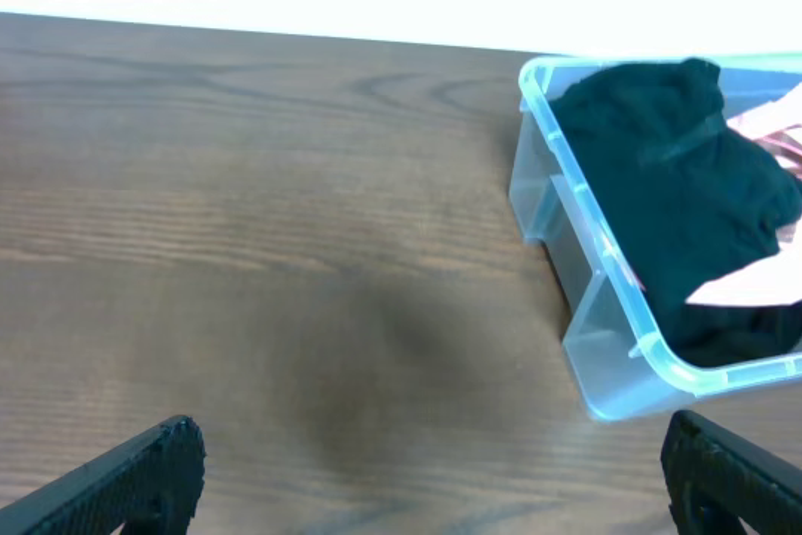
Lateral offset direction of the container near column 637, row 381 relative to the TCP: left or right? Right
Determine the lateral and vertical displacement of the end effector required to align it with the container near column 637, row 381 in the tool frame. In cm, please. Right 13.2 centimetres, down 11.9 centimetres
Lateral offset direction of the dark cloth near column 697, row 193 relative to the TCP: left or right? Right
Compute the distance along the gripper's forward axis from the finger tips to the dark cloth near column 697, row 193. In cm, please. 22.7 centimetres
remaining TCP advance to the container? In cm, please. 16.3 centimetres
